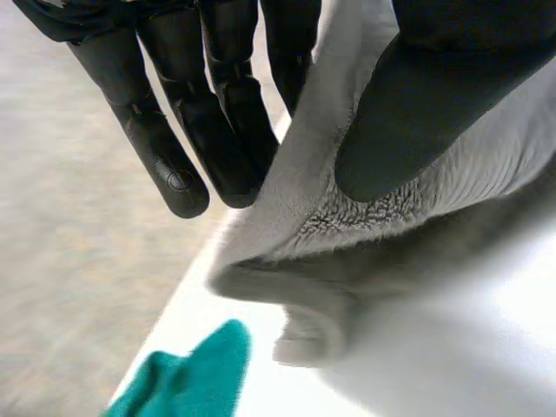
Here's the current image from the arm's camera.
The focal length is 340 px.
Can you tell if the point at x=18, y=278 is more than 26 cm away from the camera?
yep
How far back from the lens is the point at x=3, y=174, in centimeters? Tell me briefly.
The estimated depth of the point at x=3, y=174 from the camera is 55.3 cm.
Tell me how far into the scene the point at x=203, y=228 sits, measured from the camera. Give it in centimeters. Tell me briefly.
Along the camera's viewing axis, the point at x=203, y=228 is 70.7 cm out.
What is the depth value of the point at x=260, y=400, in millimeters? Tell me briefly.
The camera sees the point at x=260, y=400 at a depth of 297 mm.
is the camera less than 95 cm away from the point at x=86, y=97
yep
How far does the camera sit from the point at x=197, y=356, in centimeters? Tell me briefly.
The estimated depth of the point at x=197, y=356 from the camera is 37.9 cm.
